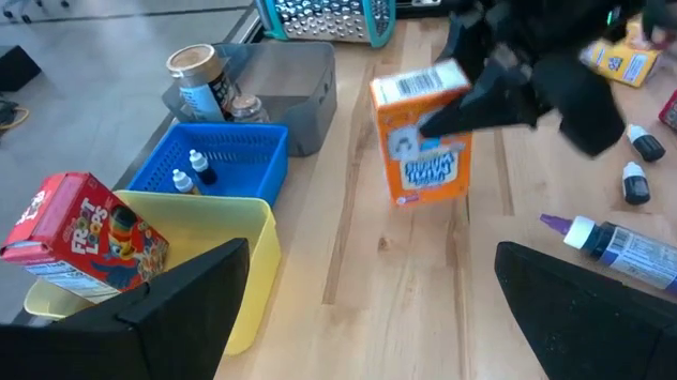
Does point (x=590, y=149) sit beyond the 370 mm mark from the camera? no
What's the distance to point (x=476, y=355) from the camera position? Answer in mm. 267 mm
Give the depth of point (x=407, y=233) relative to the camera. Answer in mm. 346 mm
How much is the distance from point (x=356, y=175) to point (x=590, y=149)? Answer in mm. 242 mm
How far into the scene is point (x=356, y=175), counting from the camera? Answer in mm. 407 mm
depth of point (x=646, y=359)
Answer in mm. 59 mm
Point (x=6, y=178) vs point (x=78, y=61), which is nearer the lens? point (x=6, y=178)
